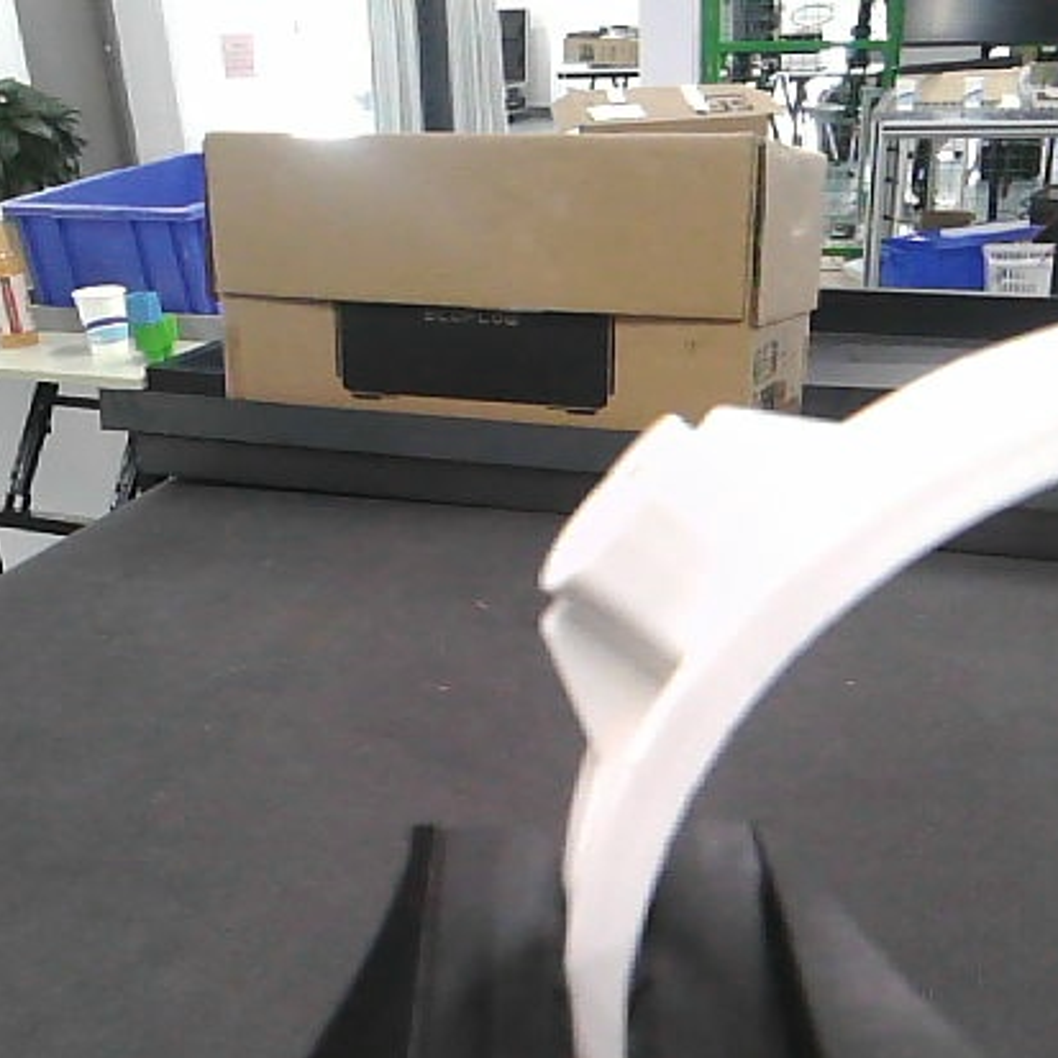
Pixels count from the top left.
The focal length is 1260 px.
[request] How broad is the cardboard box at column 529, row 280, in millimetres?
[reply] 212 millimetres
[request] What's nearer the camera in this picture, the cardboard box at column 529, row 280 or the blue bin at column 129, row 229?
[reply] The cardboard box
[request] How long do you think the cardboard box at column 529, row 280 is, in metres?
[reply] 0.491 metres
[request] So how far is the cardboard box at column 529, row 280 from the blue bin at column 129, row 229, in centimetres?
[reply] 91.8 centimetres
